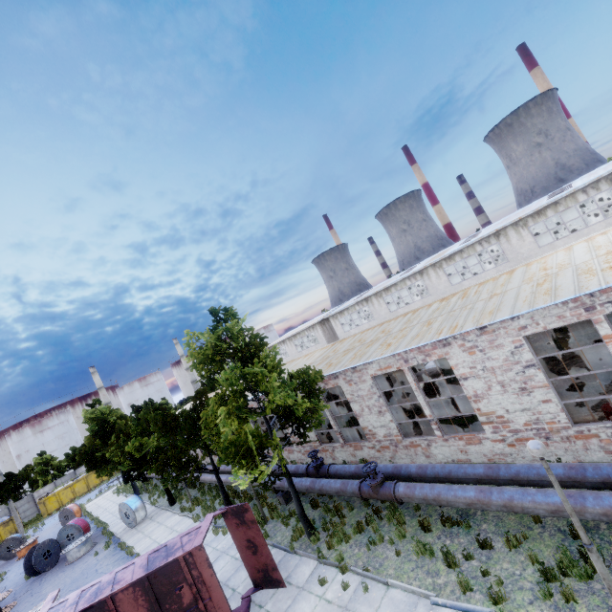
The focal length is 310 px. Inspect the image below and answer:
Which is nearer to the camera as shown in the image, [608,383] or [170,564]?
[170,564]

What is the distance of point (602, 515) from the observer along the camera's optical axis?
667cm

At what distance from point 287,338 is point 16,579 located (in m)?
37.6

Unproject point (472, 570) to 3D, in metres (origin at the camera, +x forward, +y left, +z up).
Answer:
(7.95, -4.33, -6.87)

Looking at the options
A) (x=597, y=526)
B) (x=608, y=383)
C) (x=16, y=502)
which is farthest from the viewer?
(x=16, y=502)

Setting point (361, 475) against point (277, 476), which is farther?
point (361, 475)

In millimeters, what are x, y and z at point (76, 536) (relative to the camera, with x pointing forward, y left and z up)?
(24859, 18606, -18761)

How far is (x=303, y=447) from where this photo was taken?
62.2 feet

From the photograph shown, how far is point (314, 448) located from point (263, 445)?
804cm

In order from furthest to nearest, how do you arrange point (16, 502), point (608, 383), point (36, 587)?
point (16, 502), point (36, 587), point (608, 383)

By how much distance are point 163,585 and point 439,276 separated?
32117 millimetres

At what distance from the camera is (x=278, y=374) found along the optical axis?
40.1ft

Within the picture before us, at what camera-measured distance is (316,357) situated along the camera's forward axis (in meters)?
21.6

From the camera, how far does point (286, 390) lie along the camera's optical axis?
521 inches

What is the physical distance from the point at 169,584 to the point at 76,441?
307ft

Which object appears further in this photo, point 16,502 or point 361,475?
point 16,502

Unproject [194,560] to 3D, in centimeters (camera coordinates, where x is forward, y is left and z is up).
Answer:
(921, 335, -767)

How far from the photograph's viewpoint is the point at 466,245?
2988 cm

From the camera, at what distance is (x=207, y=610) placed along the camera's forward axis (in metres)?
9.09

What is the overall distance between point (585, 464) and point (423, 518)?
4913mm

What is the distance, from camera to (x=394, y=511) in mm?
11344

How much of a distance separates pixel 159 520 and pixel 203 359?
60.0ft

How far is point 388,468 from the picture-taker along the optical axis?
11961 millimetres
